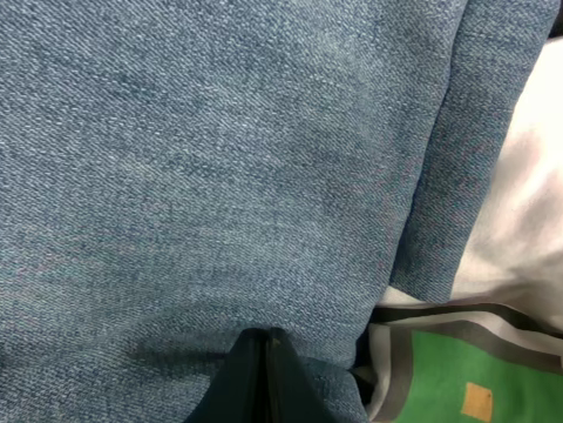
Looking at this photo, what's the depth of the spot at pixel column 73, row 40 in centimetres? Leave out the unit.
6.0
Between the spot at pixel column 426, row 188 and the spot at pixel column 407, row 129, what's the distance in centimetres? Leave out the unit.
1.6
how far away is the spot at pixel column 73, row 40 from the spot at pixel column 387, row 236
Measure in centimetres. Leave out the unit.
7.3
For this image, determine the depth of the spot at pixel column 407, row 129. Measure in centimetres. Leave out the unit.
8.1
what depth is the spot at pixel column 110, row 240 at
Measure in centimetres. Leave out the unit.
7.0
